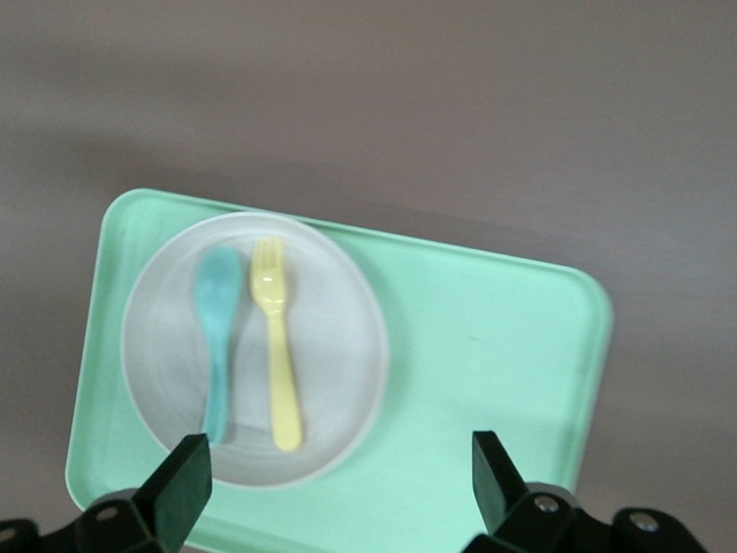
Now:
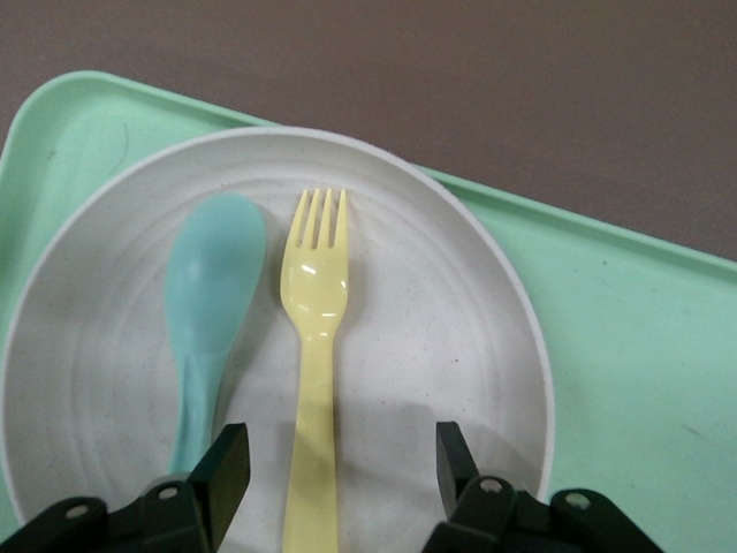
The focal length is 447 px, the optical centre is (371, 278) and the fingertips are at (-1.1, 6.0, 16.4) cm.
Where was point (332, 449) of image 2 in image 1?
[289, 371]
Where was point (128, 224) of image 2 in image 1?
[170, 268]
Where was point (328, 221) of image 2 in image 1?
[271, 254]
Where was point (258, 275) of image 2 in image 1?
[239, 286]
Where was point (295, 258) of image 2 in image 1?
[256, 274]
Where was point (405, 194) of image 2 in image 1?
[307, 236]
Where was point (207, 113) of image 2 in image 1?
[202, 203]
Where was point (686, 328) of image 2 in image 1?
[465, 285]
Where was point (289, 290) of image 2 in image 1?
[256, 291]
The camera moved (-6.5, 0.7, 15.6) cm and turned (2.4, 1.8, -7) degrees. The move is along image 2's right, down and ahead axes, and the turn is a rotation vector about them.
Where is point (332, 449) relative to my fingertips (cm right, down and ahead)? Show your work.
Same point in image 1: (289, 371)
Lens distortion: small
Without the rotation = (289, 371) rotated by (-2.4, -1.8, 7) degrees = (262, 380)
Shift in x = 262 − 332 = -70 px
Pixels from centre = 262 − 371 = -109 px
Depth = (focal length × move right − pixels from centre × move ahead) / shift = (447 × (-6.5) − (-109) × 15.6) / (-70) = (-2905.5 − (-1700.4)) / (-70) = -1205.1 / (-70) = 17.2 cm
Right of the camera = (x − centre x) × depth / focal length = (332 − 371) × 17.2 / 447 = -1.5 cm
Down from the camera = (y − centre y) × depth / focal length = (449 − 278) × 17.2 / 447 = 6.6 cm
From the fingertips = (right, down, depth) − fingertips = (-1.5, 6.6, 17.2) − (-1.1, 6.0, 16.4) = (-0.4, 0.6, 0.8) cm
Between the fingers? maybe
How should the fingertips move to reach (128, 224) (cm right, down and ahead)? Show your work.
Same point in image 1: (170, 268)
Lens distortion: small
Without the rotation = (170, 268) rotated by (-2.4, -1.8, 7) degrees = (155, 261)
Shift in y = 261 − 224 = 37 px
Pixels from centre = 261 − 278 = -17 px
Depth = (focal length × move down − pixels from centre × move ahead) / shift = (447 × 0.7 − (-17) × 15.6) / 37 = (312.9 − (-265.2)) / 37 = 578.1 / 37 = 15.6 cm
Right of the camera = (x − centre x) × depth / focal length = (128 − 371) × 15.6 / 447 = -8.5 cm
Down from the camera = (y − centre y) × depth / focal length = (224 − 278) × 15.6 / 447 = -1.9 cm
From the fingertips = (right, down, depth) − fingertips = (-8.5, -1.9, 15.6) − (-1.1, 6.0, 16.4) = (-7.4, -7.9, -0.8) cm
Between the fingers? no
